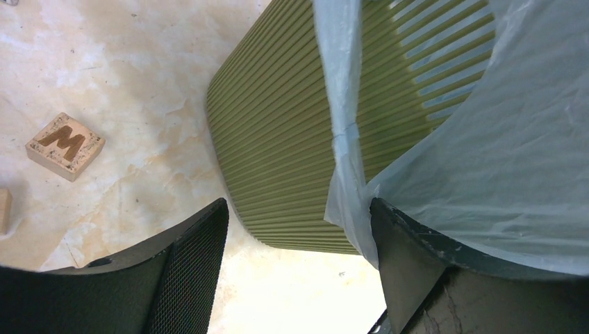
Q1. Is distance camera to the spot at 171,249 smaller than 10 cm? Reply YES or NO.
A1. YES

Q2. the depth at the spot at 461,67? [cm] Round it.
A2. It's roughly 11 cm from the lens.

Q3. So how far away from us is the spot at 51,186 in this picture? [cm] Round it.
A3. 20 cm.

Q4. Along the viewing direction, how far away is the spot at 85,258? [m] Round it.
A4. I'd estimate 0.20 m.

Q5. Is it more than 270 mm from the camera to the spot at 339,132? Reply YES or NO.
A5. NO

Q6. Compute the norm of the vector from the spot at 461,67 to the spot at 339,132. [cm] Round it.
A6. Somewhere around 5 cm.

